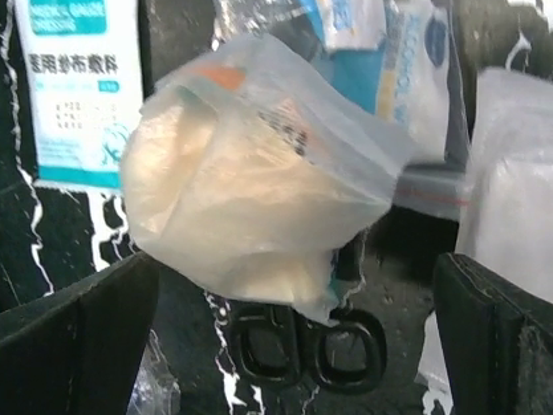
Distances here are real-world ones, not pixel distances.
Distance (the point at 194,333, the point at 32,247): 0.089 m
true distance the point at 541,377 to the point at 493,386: 0.022 m
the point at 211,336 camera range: 0.223 m
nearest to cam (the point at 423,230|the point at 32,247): the point at 423,230
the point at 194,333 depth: 0.227 m
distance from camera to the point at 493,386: 0.098 m
